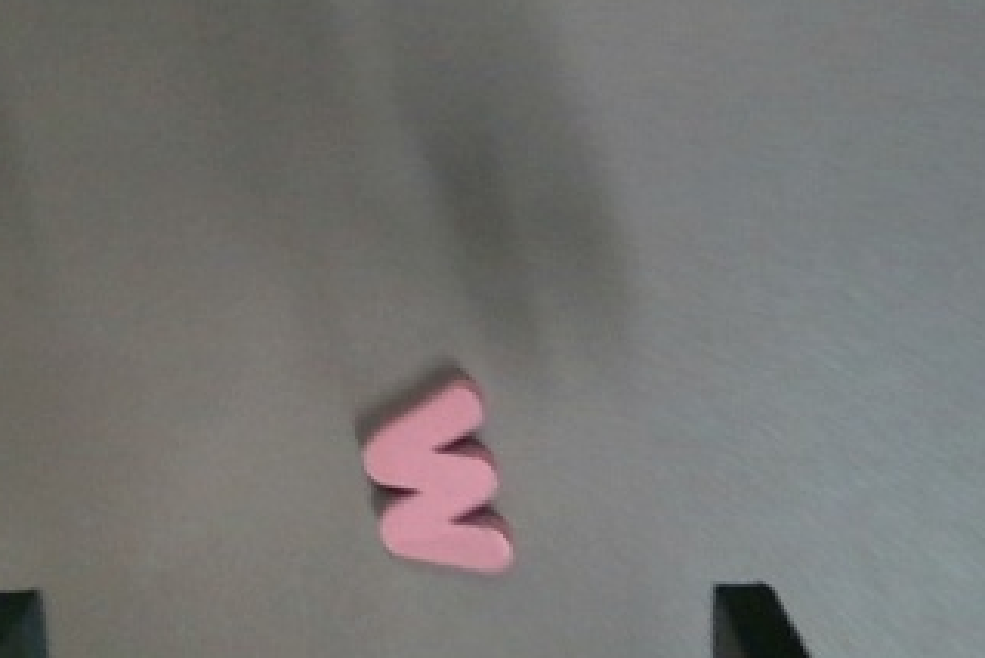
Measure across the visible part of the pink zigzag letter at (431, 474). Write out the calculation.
Real size ≈ 3.2 cm
Edges: (417, 405), (450, 566)
Size in the image = √((450 − 417)² + (566 − 405)²) = 164 px
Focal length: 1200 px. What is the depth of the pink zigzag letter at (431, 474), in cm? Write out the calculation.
Distance from the camera = focal length × real size / size in the image = 1200 × 3.2 / 164 = 23.4 cm
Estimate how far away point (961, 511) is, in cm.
22.9
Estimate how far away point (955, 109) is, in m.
0.226
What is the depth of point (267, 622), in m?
0.239
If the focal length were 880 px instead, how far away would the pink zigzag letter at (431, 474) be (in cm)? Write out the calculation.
Distance from the camera = focal length × real size / size in the image = 880 × 3.2 / 164 = 17.2 cm
